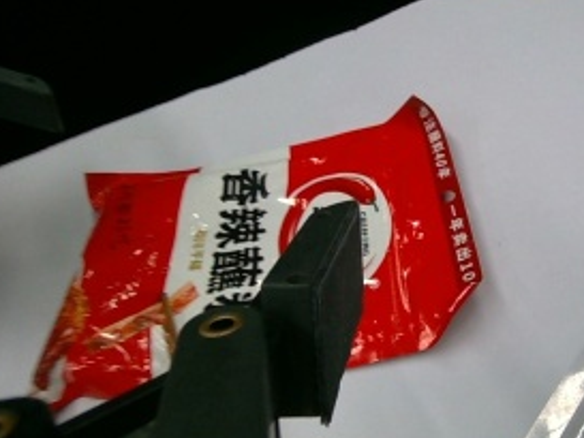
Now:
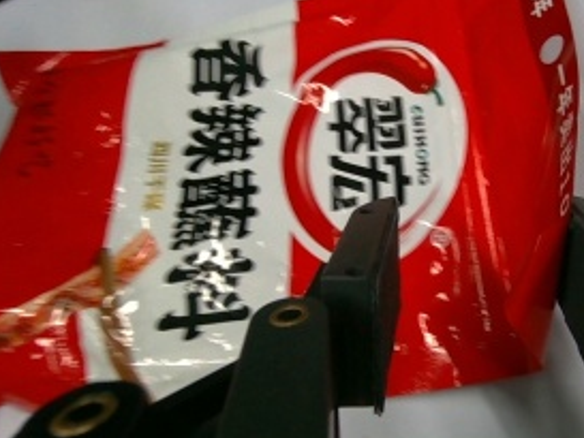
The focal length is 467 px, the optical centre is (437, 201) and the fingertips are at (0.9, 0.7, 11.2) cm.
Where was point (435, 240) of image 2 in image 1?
[371, 285]
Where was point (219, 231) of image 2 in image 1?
[238, 282]
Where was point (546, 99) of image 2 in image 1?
[443, 216]
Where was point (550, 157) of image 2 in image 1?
[448, 249]
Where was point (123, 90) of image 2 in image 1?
[178, 198]
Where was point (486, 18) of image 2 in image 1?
[406, 164]
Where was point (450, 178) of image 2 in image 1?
[381, 252]
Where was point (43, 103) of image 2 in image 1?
[125, 205]
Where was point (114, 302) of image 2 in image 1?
[171, 323]
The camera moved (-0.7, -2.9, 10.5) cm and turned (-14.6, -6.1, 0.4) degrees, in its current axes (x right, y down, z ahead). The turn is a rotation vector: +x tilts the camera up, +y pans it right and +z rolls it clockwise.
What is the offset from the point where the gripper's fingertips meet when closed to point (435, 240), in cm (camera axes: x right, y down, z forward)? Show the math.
Match in image 1: (371, 285)
Lens distortion: small
With the camera's turn undone = (371, 285) rotated by (14.6, 6.1, -0.4) degrees = (422, 165)
Parallax in y = 165 - 240 = -75 px
Pixels from centre = 165 - 201 = -36 px
Depth = (focal length * move down - pixels from centre * move ahead) / parallax = (467 * (-2.9) - (-36) * 10.5) / (-75) = (-1354.3 - (-378)) / (-75) = -976.3 / (-75) = 13.0 cm
Right of the camera = (x - centre x) * depth / focal length = (435 - 437) * 13.0 / 467 = -0.1 cm
Down from the camera = (y - centre y) * depth / focal length = (240 - 201) * 13.0 / 467 = 1.1 cm
From the fingertips = (right, down, depth) - fingertips = (-0.1, 1.1, 13.0) - (0.9, 0.7, 11.2) = (-1.0, 0.4, 1.8) cm
Would closing now pinch that exact spot? no
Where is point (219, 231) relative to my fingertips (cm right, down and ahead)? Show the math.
Match in image 1: (238, 282)
Lens distortion: small
With the camera's turn undone = (238, 282) rotated by (14.6, 6.1, -0.4) degrees = (297, 162)
Parallax in x = 297 - 219 = 78 px
Pixels from centre = 297 - 437 = -140 px
Depth = (focal length * move right - pixels from centre * move ahead) / parallax = (467 * (-0.7) - (-140) * 10.5) / 78 = (-326.9 - (-1470)) / 78 = 1143.1 / 78 = 14.7 cm
Right of the camera = (x - centre x) * depth / focal length = (219 - 437) * 14.7 / 467 = -6.9 cm
Down from the camera = (y - centre y) * depth / focal length = (231 - 201) * 14.7 / 467 = 0.9 cm
From the fingertips = (right, down, depth) - fingertips = (-6.9, 0.9, 14.7) - (0.9, 0.7, 11.2) = (-7.8, 0.2, 3.5) cm
Would closing now pinch that exact spot? no
